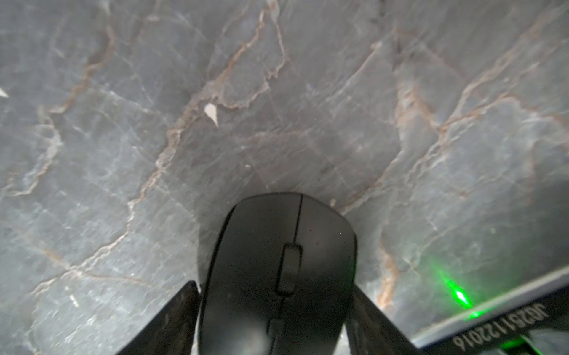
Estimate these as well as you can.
1. You're looking through the wrist camera. How would you move to aim straight at the black mouse?
Right: 0.1 cm; up: 2.9 cm.
